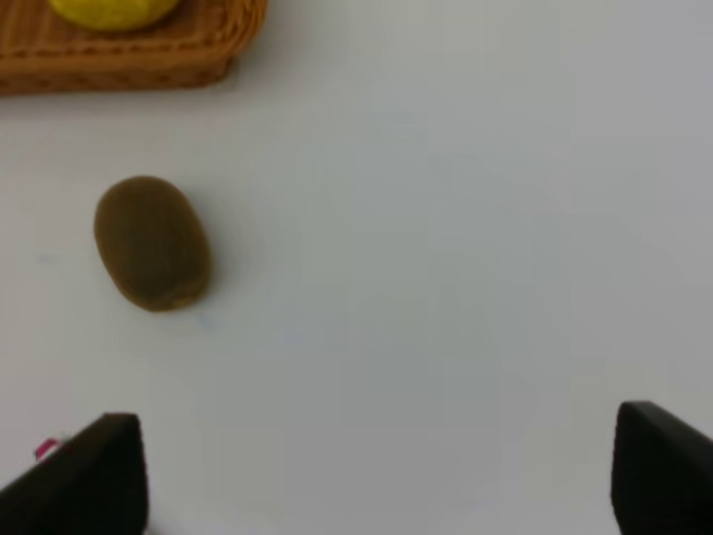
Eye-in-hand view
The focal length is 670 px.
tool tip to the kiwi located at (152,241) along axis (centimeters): 22.5
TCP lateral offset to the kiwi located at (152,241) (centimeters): 10.7 left
